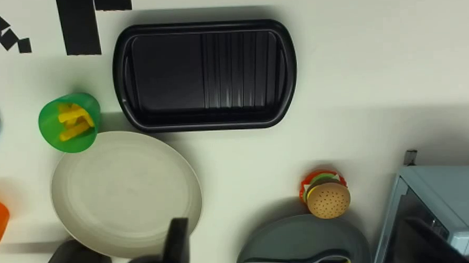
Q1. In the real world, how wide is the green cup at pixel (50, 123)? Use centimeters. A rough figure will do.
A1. 8 centimeters.

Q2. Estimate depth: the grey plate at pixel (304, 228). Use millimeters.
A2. 694 millimeters.

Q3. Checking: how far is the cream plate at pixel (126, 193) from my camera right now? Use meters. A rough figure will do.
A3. 0.66 meters.

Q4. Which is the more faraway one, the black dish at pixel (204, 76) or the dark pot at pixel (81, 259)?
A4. The dark pot.

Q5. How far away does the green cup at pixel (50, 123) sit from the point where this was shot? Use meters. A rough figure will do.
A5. 0.53 meters.

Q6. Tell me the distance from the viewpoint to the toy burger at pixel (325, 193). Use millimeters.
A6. 602 millimeters.

